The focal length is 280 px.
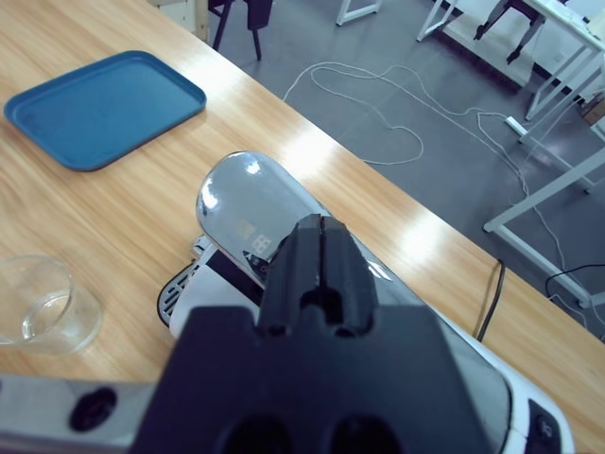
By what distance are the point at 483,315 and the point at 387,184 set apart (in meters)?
0.257

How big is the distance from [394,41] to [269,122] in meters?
2.753

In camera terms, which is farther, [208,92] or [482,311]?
[208,92]

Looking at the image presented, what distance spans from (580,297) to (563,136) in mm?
1869

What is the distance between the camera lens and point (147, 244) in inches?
13.16

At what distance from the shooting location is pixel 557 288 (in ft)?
5.194

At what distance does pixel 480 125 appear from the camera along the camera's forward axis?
224.9cm

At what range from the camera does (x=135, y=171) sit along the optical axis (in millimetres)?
374

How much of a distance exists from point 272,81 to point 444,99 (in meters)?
1.445

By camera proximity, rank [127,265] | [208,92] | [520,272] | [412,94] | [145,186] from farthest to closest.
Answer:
[412,94] > [520,272] > [208,92] > [145,186] > [127,265]

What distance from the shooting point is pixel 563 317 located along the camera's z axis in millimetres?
469

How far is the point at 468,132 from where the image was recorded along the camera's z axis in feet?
7.024

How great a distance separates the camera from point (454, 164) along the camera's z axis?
188.6 centimetres

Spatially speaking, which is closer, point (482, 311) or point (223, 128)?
point (482, 311)

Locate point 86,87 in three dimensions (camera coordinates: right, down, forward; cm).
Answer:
(-33.7, -23.2, 41.5)

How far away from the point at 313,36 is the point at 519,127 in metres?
1.874

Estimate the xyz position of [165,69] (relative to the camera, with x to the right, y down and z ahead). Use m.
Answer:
(-0.243, -0.288, 0.468)

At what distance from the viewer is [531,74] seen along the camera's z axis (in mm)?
3195

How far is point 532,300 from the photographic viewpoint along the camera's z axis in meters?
0.467

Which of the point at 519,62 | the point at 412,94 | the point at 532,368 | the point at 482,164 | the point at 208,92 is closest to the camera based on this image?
the point at 532,368

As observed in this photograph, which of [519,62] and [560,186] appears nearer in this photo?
[560,186]

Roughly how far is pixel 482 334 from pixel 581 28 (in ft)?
9.539

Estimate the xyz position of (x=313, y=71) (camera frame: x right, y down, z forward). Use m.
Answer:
(0.021, -1.177, 1.946)
